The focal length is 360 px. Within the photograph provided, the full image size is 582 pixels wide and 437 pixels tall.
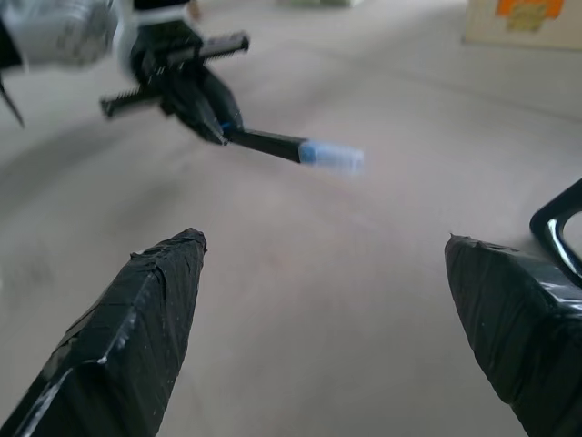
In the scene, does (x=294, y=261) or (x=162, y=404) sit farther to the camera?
(x=294, y=261)

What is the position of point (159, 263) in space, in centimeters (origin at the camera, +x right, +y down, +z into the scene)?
(-2.6, 0.9, 7.4)

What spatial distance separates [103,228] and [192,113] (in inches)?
3.71

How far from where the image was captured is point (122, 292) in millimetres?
65

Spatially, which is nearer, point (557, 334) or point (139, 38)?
point (557, 334)

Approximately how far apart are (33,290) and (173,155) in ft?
0.423

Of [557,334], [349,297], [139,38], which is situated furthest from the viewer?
[139,38]

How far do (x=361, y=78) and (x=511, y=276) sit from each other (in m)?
0.274

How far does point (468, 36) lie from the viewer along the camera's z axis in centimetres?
32.9

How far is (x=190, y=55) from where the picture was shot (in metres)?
0.248

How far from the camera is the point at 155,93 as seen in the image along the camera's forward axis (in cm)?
24.8

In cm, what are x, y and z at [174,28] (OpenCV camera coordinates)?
(-8.0, -13.4, 25.2)

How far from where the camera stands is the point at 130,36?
0.825ft

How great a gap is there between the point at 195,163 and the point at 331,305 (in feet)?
0.500

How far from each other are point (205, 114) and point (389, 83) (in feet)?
0.526

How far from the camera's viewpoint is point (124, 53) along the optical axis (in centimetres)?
25.7

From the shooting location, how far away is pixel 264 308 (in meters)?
0.170

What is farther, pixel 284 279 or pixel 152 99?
pixel 152 99

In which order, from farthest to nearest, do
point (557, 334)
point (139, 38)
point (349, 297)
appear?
1. point (139, 38)
2. point (349, 297)
3. point (557, 334)

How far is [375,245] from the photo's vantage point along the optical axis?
0.186m

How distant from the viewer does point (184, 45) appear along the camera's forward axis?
24.7 cm

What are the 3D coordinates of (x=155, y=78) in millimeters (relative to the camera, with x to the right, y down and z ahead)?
(-90, -95, 244)
